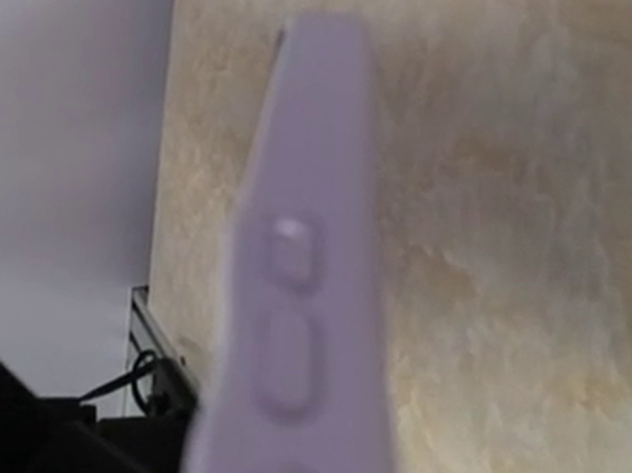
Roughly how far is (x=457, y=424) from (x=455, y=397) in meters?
0.01

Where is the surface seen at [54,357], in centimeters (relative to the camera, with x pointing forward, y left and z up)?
(86.3, 23.6, -11.1)

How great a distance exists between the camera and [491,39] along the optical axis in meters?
0.35

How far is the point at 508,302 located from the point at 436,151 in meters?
0.07

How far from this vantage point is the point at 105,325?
34.21 inches

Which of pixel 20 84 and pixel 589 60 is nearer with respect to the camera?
pixel 589 60

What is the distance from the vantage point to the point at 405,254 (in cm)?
40.6

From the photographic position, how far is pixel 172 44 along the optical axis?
74.3 cm

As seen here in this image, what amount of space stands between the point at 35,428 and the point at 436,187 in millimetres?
222

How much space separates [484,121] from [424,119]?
0.04m

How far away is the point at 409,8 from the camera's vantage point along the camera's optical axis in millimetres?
402

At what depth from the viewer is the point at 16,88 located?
29.95 inches

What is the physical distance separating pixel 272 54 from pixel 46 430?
0.38 m

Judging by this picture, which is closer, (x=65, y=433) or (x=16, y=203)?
(x=65, y=433)

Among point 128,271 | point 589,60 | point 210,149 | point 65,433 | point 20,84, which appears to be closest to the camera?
point 65,433

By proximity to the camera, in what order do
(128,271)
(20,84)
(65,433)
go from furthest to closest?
(128,271) → (20,84) → (65,433)

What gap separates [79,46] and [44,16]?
1.50 inches

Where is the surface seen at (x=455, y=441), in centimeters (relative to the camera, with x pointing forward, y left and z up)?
(36.9, -5.3, -7.9)

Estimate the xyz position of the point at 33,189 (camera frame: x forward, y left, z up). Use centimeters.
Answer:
(79.8, 23.7, 3.8)

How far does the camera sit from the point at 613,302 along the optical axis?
28.7 cm

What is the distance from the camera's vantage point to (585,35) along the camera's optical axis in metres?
0.30

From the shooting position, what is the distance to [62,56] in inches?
30.11

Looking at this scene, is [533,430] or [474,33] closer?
[533,430]
